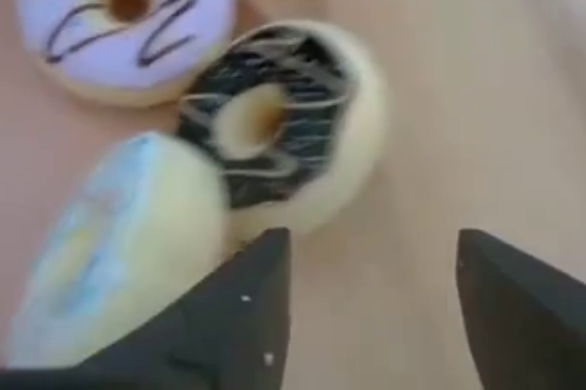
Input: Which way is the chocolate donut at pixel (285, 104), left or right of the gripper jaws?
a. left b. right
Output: a
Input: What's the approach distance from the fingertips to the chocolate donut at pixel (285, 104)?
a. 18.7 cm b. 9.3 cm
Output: b
